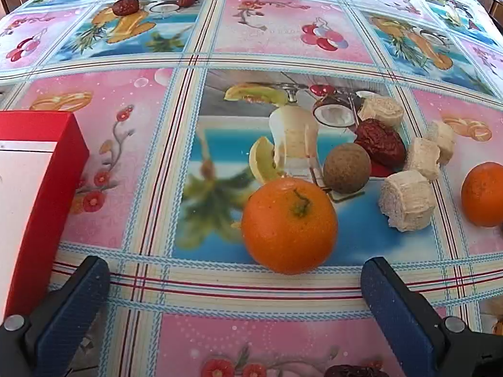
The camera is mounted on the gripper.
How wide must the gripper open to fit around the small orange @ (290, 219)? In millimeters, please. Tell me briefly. roughly 34 mm
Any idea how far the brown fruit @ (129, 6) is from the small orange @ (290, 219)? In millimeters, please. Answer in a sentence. My estimate is 262 mm.
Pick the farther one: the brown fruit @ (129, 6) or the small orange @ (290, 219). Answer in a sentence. I think the brown fruit.
